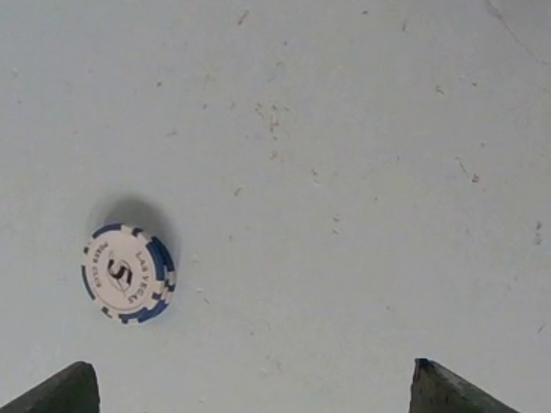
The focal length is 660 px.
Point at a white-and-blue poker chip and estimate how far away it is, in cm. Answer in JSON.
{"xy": [128, 264], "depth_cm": 27.0}
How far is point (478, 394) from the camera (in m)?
0.117
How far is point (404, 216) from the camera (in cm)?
22.8
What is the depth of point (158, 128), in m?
0.260
